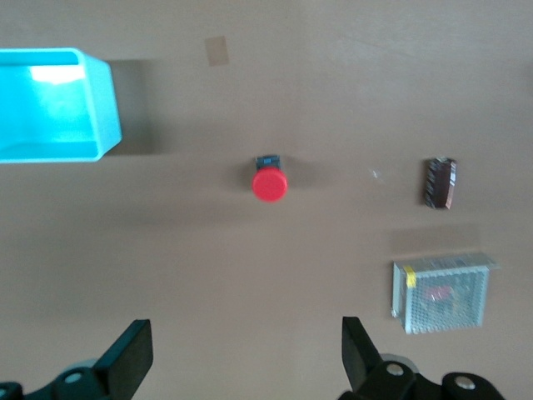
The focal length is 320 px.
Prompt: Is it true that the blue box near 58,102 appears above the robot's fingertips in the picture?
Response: yes

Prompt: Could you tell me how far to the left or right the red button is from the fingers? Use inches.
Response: right: 0.4 in

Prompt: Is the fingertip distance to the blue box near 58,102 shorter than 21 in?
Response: yes

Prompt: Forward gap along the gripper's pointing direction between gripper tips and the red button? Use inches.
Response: 7.4 in

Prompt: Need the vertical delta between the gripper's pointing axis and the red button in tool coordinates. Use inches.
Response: up: 2.6 in

